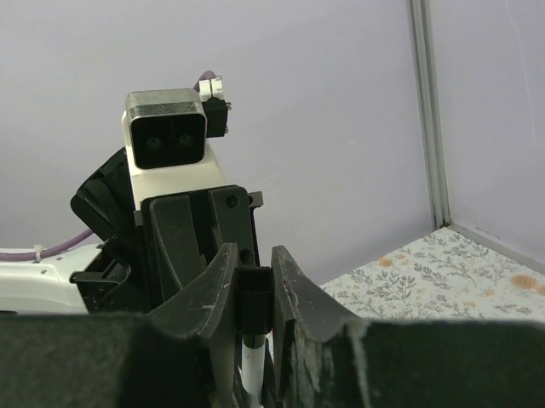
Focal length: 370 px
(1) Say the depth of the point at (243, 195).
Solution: about 21.6 centimeters
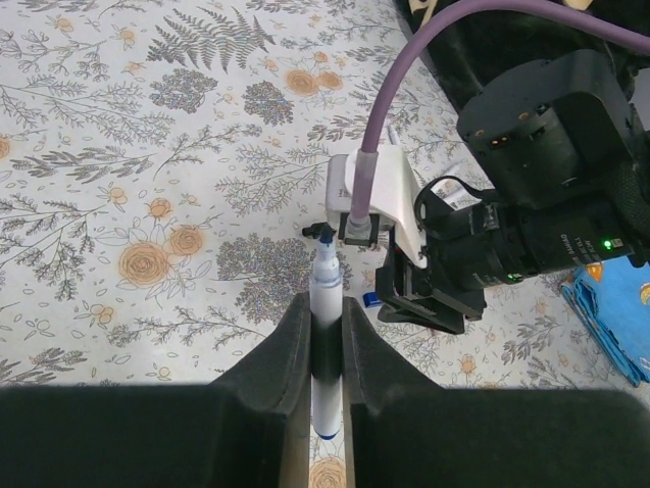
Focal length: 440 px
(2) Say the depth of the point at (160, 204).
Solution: about 40.3 centimeters
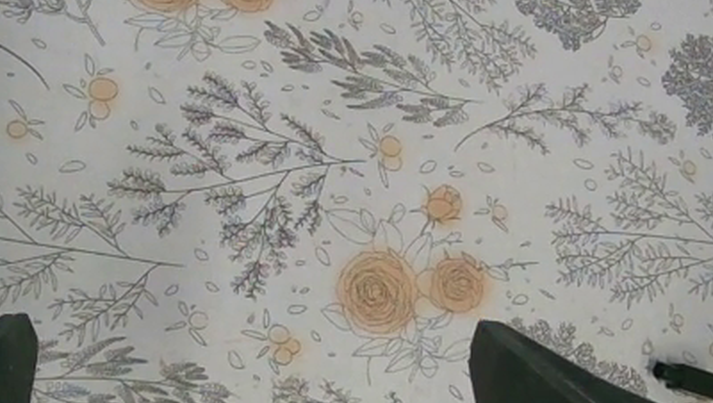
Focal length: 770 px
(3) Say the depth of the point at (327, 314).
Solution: about 35.2 centimeters
